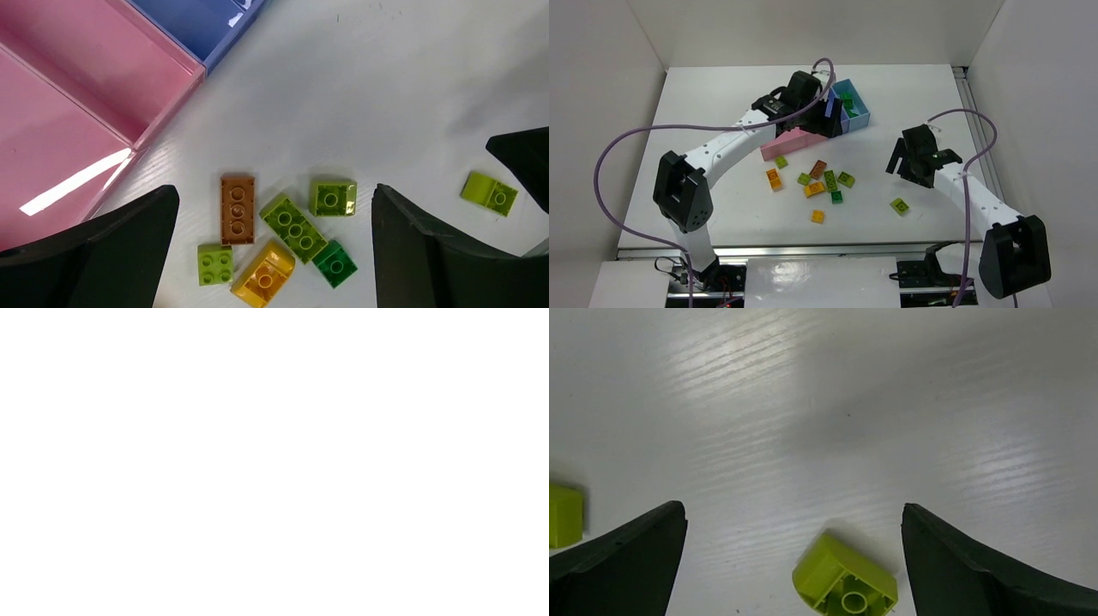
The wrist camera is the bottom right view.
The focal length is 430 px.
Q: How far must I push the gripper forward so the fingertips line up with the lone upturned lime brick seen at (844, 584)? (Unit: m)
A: 0.012 meters.
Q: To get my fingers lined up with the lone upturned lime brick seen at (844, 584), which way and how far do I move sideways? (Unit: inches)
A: Around 1.0 inches right.
